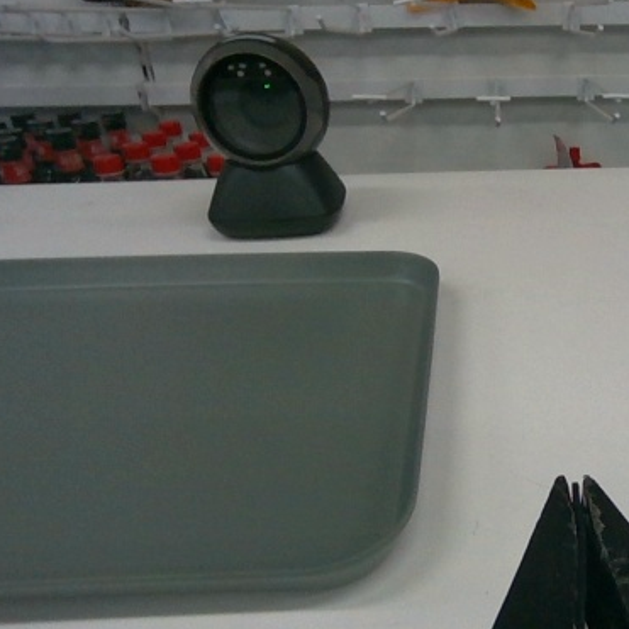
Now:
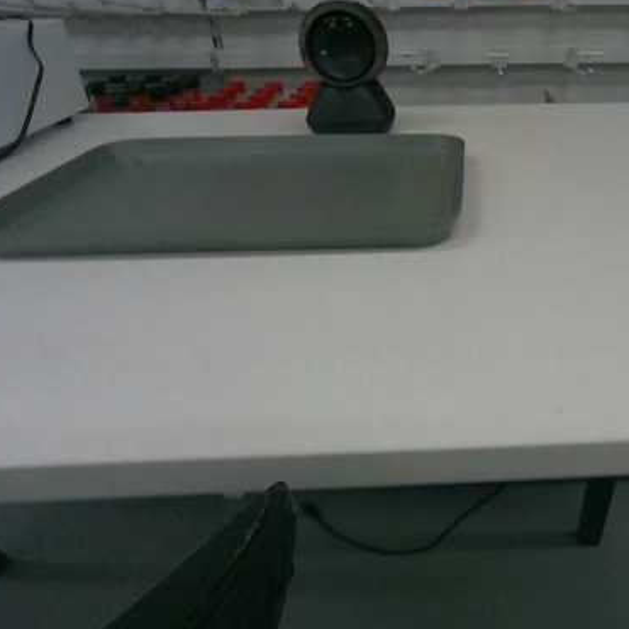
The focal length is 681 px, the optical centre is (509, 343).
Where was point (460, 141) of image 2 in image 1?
[431, 266]
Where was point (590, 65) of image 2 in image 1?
[613, 103]
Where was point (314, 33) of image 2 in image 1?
[212, 85]
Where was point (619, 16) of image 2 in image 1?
out of view
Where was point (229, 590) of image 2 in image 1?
on the gripper
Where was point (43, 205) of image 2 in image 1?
out of view
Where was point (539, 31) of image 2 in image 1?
[546, 57]
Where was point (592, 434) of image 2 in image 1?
out of view
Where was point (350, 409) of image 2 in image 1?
out of view
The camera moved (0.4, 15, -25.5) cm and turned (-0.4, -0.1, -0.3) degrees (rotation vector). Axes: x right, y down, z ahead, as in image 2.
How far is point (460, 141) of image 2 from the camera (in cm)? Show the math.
Same point in image 1: (431, 266)
Lens distortion: small
Corrected for the turn = (431, 266) rotated by (0.4, 0.1, 0.3) degrees = (433, 261)
Parallax in y = 261 - 141 = 120 px
Pixels from centre = 261 - 343 = -82 px
Depth = (focal length × move down - pixels from centre × move ahead) / parallax = (681 × 15 - (-82) × (-25.5)) / 120 = (10215 - 2091) / 120 = 8124 / 120 = 67.7 cm
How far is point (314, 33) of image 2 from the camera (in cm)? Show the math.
Same point in image 1: (212, 85)
Lens distortion: small
Corrected for the turn = (212, 85) rotated by (0.4, 0.1, 0.3) degrees = (214, 78)
Parallax in x = 214 - 314 = -100 px
Pixels from centre = 214 - 509 = -295 px
Depth = (focal length × move right - pixels from centre × move ahead) / parallax = (681 × 0.4 - (-295) × (-25.5)) / (-100) = (272.4 - 7522.5) / (-100) = -7250.1 / (-100) = 72.5 cm
